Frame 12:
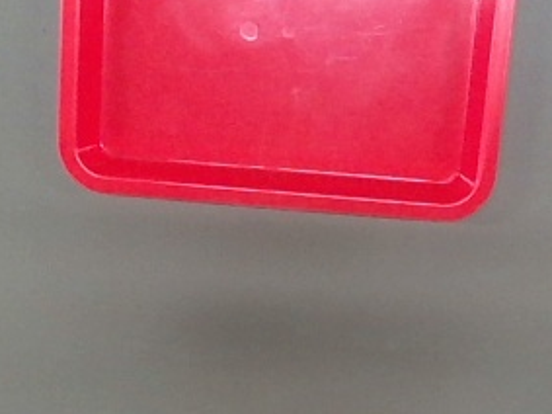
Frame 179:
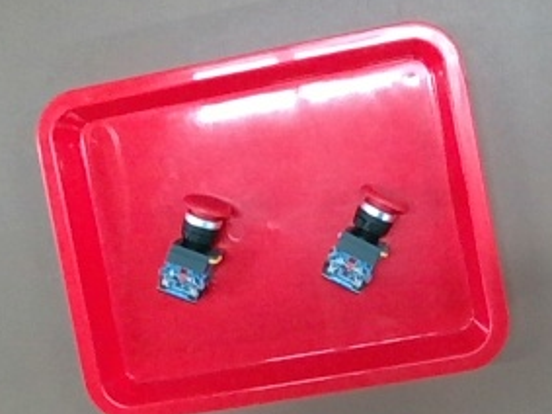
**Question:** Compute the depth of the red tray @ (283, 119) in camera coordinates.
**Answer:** 0.595 metres

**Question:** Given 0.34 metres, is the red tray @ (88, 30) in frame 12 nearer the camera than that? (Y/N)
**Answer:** N

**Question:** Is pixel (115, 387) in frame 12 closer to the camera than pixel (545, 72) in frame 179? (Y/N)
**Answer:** N

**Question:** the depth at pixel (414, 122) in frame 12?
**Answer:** 0.585 metres

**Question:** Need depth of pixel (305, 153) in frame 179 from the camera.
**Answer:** 0.595 metres

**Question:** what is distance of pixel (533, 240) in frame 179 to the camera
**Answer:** 0.575 metres

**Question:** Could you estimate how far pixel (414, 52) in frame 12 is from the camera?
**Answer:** 0.574 metres

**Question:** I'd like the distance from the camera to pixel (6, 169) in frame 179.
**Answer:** 0.633 metres

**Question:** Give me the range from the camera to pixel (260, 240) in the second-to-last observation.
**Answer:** 0.615 metres

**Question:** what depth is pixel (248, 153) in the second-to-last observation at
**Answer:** 0.600 metres

